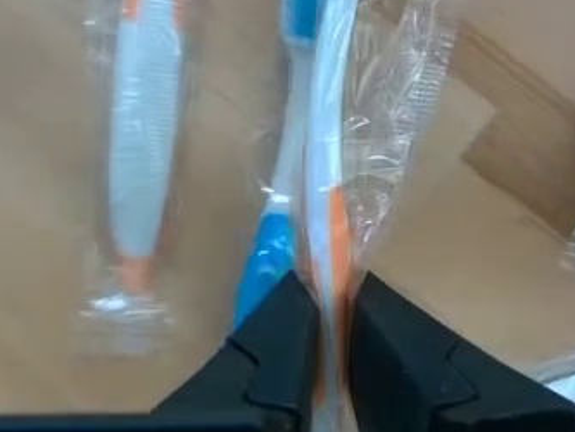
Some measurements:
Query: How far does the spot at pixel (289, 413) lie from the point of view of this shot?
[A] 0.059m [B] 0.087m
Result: [A] 0.059m
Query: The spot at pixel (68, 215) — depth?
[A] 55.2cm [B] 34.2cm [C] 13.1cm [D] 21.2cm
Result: [C] 13.1cm
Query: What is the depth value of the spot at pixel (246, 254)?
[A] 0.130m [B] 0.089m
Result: [A] 0.130m
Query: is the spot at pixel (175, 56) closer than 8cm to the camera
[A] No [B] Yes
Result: [A] No
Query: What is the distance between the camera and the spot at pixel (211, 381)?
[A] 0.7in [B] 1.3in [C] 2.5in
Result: [C] 2.5in
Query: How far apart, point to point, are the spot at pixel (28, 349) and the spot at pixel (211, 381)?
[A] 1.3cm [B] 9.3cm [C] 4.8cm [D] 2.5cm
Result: [B] 9.3cm
